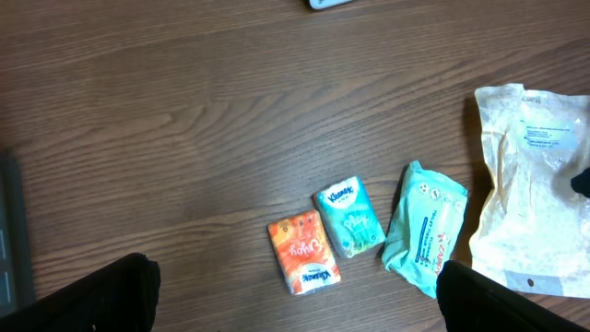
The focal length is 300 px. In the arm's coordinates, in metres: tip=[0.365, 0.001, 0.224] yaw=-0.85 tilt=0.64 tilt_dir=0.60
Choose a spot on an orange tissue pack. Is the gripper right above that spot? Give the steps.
Orange tissue pack: at (298, 234)
Where the gripper would land: (278, 237)
Offset right in the image ≈ 0.019 m
Offset up in the image ≈ 0.002 m
Image right, in the arm's axes = (cos(yaw), sin(yaw)) = (cos(-0.85), sin(-0.85)) = (0.660, -0.751)
Image up, in the arm's axes = (-sin(yaw), cos(yaw)) = (0.751, 0.660)
Move = offset right × image right + offset up × image up = 0.019 × (0.660, -0.751) + 0.002 × (0.751, 0.660) = (0.014, -0.013) m
New position = tip + move = (0.365, 0.001) + (0.014, -0.013) = (0.379, -0.012) m
Distance to move = √(0.014² + (-0.013)²) = 0.019 m
Lined up (within 0.02 m)? 0.019 < 0.02, so yes
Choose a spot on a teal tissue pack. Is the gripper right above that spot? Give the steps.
Teal tissue pack: at (343, 202)
Where the gripper would land: (278, 237)
Offset right in the image ≈ 0.064 m
Offset up in the image ≈ 0.034 m
Image right, in the arm's axes = (cos(yaw), sin(yaw)) = (cos(-0.85), sin(-0.85)) = (0.660, -0.751)
Image up, in the arm's axes = (-sin(yaw), cos(yaw)) = (0.751, 0.660)
Move = offset right × image right + offset up × image up = 0.064 × (0.660, -0.751) + 0.034 × (0.751, 0.660) = (0.068, -0.026) m
New position = tip + move = (0.365, 0.001) + (0.068, -0.026) = (0.433, -0.025) m
Distance to move = √(0.068² + (-0.026)²) = 0.073 m
Lined up (within 0.02 m)? 0.073 ≥ 0.02, so no
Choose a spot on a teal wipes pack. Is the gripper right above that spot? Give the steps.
Teal wipes pack: at (429, 215)
Where the gripper would land: (278, 237)
Offset right in the image ≈ 0.158 m
Offset up in the image ≈ 0.022 m
Image right, in the arm's axes = (cos(yaw), sin(yaw)) = (cos(-0.85), sin(-0.85)) = (0.660, -0.751)
Image up, in the arm's axes = (-sin(yaw), cos(yaw)) = (0.751, 0.660)
Move = offset right × image right + offset up × image up = 0.158 × (0.660, -0.751) + 0.022 × (0.751, 0.660) = (0.121, -0.104) m
New position = tip + move = (0.365, 0.001) + (0.121, -0.104) = (0.486, -0.103) m
Distance to move = √(0.121² + (-0.104)²) = 0.160 m
Lined up (within 0.02 m)? 0.160 ≥ 0.02, so no
